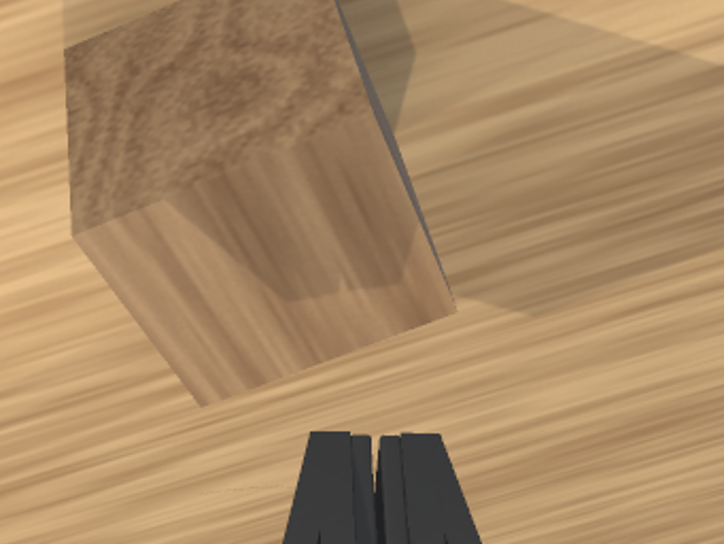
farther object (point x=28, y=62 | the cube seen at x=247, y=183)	Point x=28, y=62.
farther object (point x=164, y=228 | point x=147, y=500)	Point x=147, y=500.
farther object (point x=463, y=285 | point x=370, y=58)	Point x=463, y=285.
